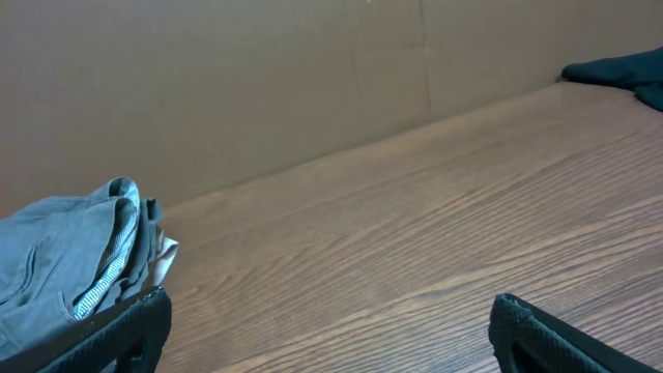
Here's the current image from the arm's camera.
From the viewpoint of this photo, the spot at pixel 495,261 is 327 millimetres away.
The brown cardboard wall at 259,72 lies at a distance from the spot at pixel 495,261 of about 444 millimetres.
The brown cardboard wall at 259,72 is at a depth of 551 millimetres.
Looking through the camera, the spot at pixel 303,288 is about 351 millimetres away.
